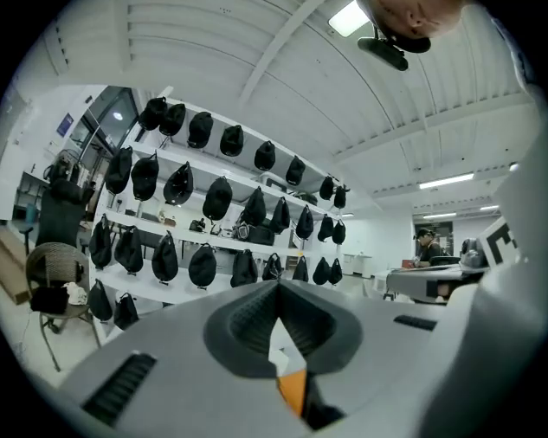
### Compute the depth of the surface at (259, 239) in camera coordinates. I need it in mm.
1061

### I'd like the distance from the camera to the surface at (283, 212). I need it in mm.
909

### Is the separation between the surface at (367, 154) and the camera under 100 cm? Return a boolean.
False

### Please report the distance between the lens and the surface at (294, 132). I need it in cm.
195.8

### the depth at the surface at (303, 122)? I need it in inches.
67.9

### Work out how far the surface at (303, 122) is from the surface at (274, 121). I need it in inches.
17.7

